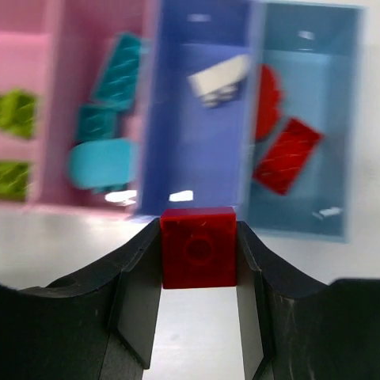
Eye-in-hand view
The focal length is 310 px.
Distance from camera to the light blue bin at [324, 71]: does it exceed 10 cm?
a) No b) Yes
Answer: b
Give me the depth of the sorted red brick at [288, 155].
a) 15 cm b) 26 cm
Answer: b
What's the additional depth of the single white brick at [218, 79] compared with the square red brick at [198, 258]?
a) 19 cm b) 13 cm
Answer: b
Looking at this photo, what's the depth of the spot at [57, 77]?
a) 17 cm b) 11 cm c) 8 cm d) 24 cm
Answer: d
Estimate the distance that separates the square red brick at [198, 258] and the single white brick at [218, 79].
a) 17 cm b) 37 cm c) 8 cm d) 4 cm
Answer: a
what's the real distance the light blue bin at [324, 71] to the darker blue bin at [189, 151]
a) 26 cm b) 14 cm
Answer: b
